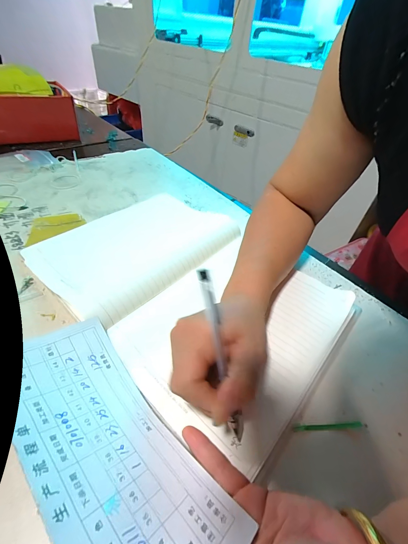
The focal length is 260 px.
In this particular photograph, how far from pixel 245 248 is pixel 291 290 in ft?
0.274

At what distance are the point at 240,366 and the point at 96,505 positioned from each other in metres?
0.116

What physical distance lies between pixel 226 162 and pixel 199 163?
7.21 inches

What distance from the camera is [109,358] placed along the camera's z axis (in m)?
0.239

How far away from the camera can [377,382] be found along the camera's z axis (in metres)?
0.259

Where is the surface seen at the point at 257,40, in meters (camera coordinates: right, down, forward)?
(0.308, -1.349, 1.489)

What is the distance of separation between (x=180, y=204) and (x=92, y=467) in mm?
391

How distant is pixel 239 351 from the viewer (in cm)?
19.5

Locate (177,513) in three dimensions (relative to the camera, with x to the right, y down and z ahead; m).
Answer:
(-0.016, 0.150, 0.159)

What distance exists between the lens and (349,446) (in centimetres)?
21.9

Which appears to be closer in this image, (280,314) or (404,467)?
(404,467)

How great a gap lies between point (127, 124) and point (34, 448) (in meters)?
2.335

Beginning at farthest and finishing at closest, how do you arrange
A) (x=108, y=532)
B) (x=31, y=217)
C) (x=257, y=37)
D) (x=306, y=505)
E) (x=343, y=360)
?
(x=257, y=37), (x=31, y=217), (x=343, y=360), (x=306, y=505), (x=108, y=532)

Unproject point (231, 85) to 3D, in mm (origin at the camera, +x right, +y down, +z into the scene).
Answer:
(117, -780, 1068)

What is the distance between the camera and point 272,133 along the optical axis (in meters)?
1.099

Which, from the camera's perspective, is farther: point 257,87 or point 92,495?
point 257,87

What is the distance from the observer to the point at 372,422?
23.4 cm

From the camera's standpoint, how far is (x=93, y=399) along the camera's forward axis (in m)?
0.205

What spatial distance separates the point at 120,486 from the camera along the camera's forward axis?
160 millimetres

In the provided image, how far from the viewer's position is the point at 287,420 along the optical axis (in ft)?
0.727

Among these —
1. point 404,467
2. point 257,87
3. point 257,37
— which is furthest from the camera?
point 257,37

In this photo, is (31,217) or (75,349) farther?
(31,217)

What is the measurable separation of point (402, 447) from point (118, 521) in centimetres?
23.4
